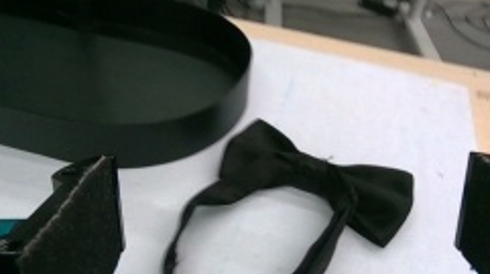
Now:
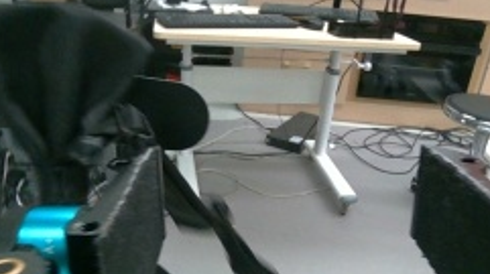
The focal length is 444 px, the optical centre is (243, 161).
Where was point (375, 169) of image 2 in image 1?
[472, 43]
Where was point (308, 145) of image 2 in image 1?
[402, 9]
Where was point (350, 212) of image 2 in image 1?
hidden
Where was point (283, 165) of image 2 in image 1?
[372, 28]
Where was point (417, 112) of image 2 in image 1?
out of view
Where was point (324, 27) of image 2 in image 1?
out of view
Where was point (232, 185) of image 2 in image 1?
hidden
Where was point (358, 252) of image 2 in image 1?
hidden
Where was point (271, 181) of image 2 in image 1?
[356, 41]
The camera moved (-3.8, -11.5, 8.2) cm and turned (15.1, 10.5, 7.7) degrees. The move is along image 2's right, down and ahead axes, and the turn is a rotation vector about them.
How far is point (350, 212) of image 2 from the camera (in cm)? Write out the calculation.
In image 1: hidden, so can't triangulate
Depth by eye ≈ 166.7 cm
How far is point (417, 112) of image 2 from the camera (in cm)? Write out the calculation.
In image 1: out of view, so can't triangulate
Depth by eye ≈ 248.4 cm
